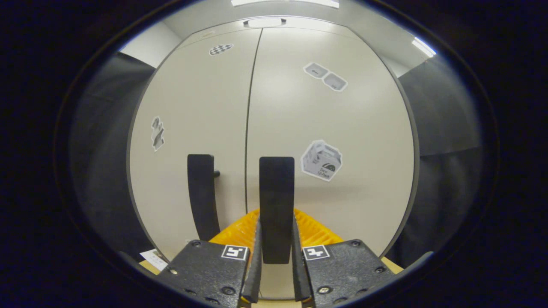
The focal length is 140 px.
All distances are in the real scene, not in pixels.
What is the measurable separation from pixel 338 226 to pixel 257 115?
0.608 ft

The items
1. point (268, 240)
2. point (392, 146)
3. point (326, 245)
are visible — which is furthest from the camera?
point (392, 146)

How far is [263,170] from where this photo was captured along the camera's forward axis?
108 mm

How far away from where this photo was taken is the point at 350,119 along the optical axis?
0.146 meters

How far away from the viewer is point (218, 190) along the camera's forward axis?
0.488 ft

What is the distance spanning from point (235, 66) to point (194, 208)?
0.719ft

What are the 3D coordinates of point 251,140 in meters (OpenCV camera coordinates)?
(-0.026, -0.022, 0.150)

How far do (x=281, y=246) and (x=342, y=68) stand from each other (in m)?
0.278

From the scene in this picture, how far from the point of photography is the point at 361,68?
0.491 feet

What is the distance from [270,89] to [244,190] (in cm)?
14.2

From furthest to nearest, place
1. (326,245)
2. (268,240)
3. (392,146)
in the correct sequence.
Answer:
(392,146), (268,240), (326,245)

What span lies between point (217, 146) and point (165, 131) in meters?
0.100

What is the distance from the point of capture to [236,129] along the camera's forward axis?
0.151m

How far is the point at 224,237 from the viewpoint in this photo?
82mm

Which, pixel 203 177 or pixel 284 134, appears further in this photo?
pixel 284 134

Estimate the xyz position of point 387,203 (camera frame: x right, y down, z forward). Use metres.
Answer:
(0.163, 0.076, 0.138)

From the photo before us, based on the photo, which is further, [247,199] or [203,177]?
[247,199]

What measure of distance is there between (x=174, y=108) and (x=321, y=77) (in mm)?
221

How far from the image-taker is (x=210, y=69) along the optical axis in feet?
0.518

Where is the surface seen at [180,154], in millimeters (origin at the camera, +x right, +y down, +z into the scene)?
(-125, -4, 151)

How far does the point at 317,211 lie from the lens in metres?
0.143

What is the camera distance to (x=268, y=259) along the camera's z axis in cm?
10.6
